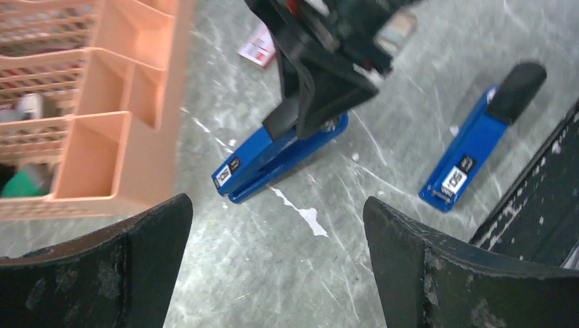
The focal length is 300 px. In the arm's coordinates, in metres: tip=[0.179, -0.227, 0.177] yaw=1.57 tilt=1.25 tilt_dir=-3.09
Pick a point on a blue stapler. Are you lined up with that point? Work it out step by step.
Blue stapler: at (501, 105)
Going straight down, the gripper lands at: (304, 239)
Gap right in the image: about 0.177 m
Gap up in the image: about 0.105 m
Image right, in the arm's axes = (cos(yaw), sin(yaw)) = (cos(1.57), sin(1.57)) = (0.001, 1.000)
Image up, in the arm's axes = (-sin(yaw), cos(yaw)) = (-1.000, 0.001)
Move = gap right * image right + gap up * image up = 0.177 * (0.001, 1.000) + 0.105 * (-1.000, 0.001) = (-0.105, 0.177) m
Target = tip + move = (0.179, -0.227) + (-0.105, 0.177) = (0.074, -0.050) m
Distance to move = sqrt((-0.105)^2 + 0.177^2) = 0.206 m
Lined up (within 0.02 m)? 0.206 >= 0.02, so no
